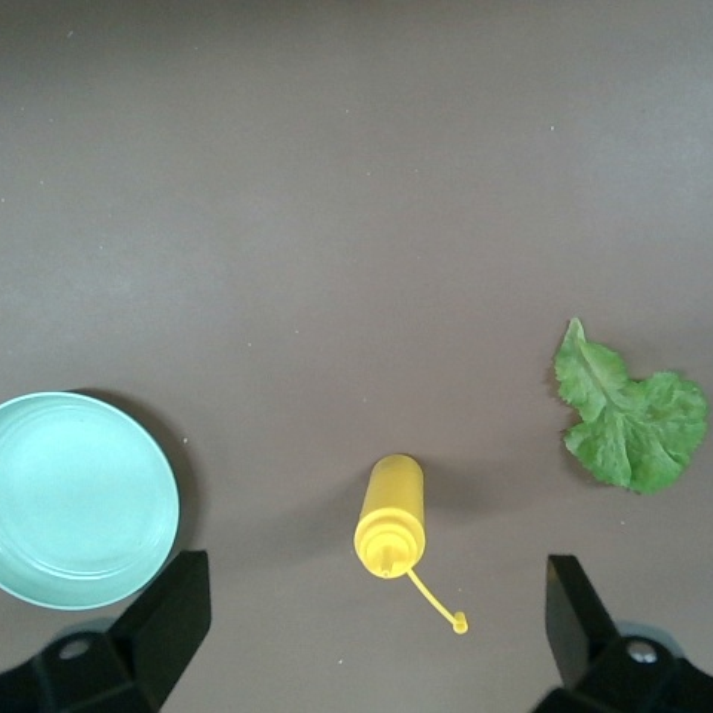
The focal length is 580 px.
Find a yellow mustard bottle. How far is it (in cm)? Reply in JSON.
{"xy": [391, 513], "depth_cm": 38.4}
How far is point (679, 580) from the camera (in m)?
0.537
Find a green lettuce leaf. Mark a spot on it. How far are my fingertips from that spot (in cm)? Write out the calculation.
Where the fingertips would meet: at (383, 568), depth ≈ 16.4 cm
Green lettuce leaf: at (629, 421), depth ≈ 50.7 cm
Ahead = object depth - fingertip depth = 50.7 - 16.4 = 34.3 cm
Right of the fingertips ≈ 19.5 cm
Down from the fingertips ≈ -0.5 cm
Total distance = √(ahead² + right² + down²) = √(34.3² + 19.5² + (-0.5)²) = 39.5 cm
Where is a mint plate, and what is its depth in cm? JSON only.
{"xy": [66, 498], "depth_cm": 51.5}
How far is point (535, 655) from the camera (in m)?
0.547
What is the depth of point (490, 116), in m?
0.480
